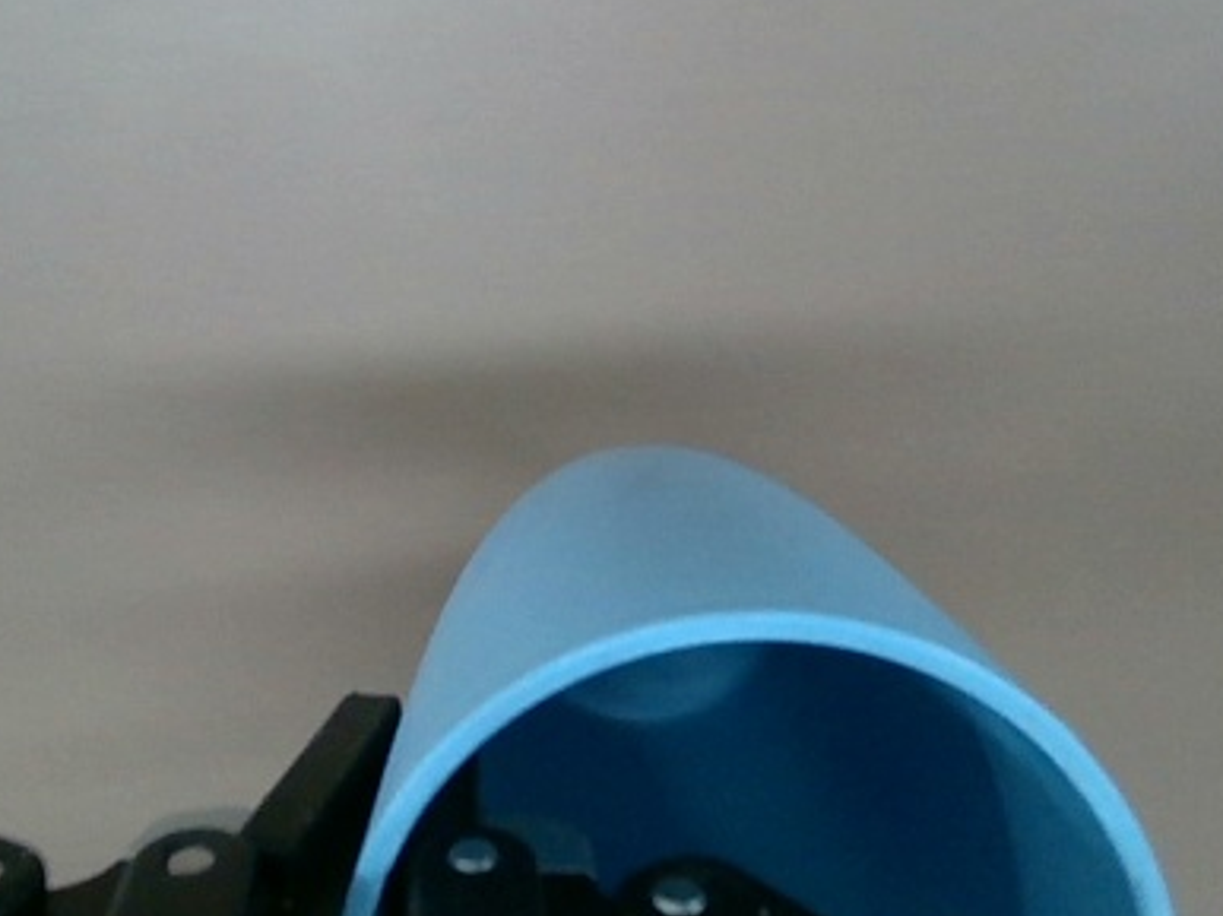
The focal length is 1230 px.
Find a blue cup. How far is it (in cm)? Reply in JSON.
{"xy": [689, 730], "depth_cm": 23.7}
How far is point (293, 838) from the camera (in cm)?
12.2
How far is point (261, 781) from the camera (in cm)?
36.7
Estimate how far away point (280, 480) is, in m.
0.35
